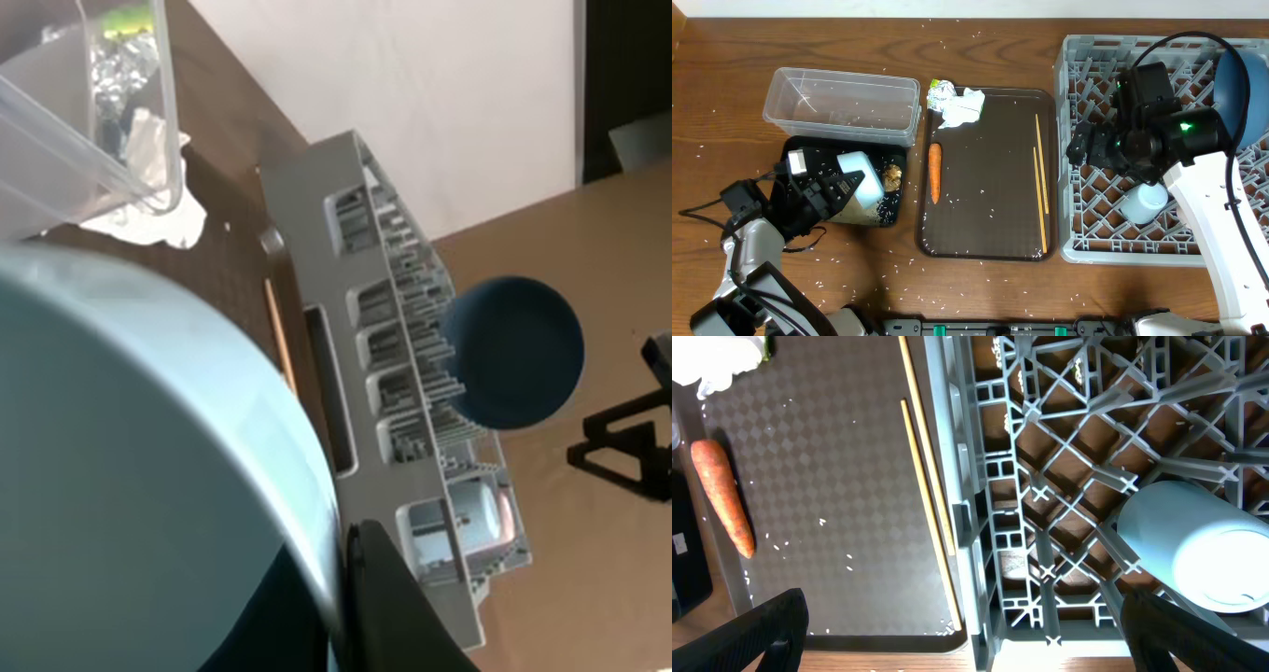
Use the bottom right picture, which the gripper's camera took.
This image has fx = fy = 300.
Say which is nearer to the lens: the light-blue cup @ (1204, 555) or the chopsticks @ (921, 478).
The light-blue cup
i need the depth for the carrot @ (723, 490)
32.2 cm
